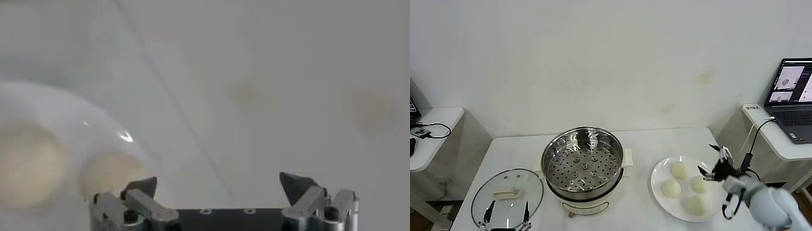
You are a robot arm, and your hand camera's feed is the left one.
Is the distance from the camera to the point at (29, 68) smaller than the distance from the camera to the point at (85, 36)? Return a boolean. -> True
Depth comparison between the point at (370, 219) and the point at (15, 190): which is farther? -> point at (370, 219)
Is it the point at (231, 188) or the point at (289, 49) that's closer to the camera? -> point at (289, 49)
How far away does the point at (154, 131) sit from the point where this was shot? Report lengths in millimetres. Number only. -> 533
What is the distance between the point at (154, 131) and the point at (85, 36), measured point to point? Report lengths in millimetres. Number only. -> 200
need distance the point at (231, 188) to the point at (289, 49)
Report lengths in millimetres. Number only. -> 304
